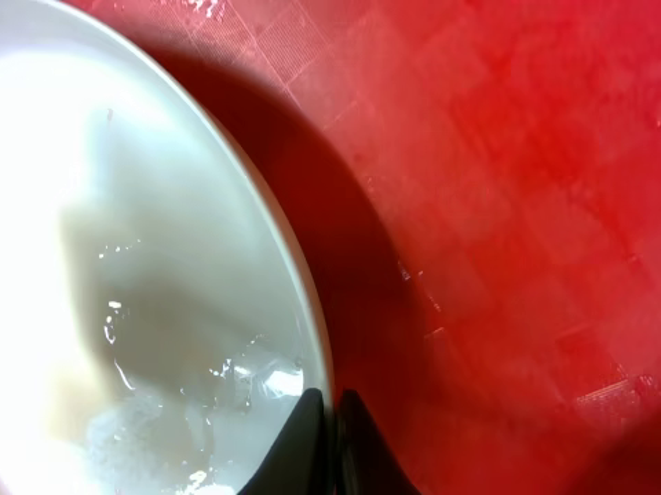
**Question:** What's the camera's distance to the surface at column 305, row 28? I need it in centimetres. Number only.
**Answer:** 9.5

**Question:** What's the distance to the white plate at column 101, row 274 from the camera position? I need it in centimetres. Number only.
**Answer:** 12.9

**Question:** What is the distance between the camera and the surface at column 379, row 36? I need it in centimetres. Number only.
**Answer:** 9.0

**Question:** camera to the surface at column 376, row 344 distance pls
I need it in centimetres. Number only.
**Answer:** 10.3

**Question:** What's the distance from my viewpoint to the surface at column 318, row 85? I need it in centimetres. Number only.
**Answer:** 9.6

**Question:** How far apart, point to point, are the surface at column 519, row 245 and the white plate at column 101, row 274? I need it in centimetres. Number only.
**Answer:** 11.2

